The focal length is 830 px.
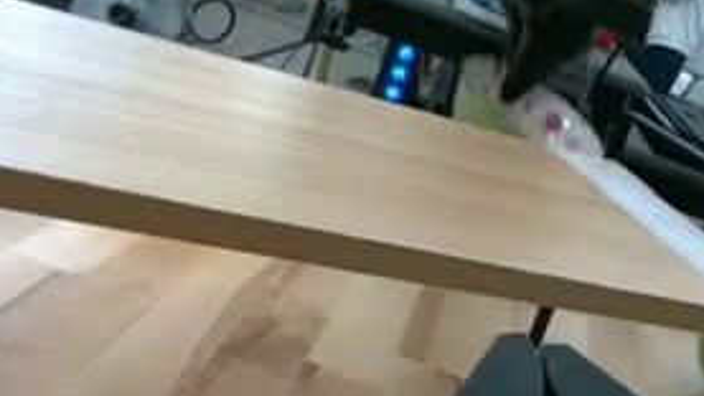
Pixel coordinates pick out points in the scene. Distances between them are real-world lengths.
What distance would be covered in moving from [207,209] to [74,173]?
3.6 cm

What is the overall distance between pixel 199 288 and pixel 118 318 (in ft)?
0.203

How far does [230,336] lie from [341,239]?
0.755 ft

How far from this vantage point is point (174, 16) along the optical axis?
3.062 meters

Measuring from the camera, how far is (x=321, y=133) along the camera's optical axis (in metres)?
0.357

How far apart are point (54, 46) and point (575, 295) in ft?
0.744

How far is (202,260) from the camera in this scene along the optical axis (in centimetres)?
53.5

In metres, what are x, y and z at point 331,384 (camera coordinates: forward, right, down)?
(0.456, -0.010, 0.103)

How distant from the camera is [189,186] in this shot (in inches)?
10.07

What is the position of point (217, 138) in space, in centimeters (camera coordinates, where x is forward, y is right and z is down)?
(30.5, -4.7, -2.1)

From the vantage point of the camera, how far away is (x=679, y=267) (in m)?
0.341

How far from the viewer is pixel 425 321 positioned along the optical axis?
1.804ft

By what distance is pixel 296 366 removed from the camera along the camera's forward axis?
0.460 m

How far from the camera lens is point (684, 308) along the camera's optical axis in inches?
11.75

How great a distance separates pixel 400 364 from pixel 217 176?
25.6 centimetres

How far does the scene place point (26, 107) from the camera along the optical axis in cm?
27.6

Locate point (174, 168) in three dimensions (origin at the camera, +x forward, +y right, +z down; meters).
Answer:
(0.266, -0.054, -0.009)
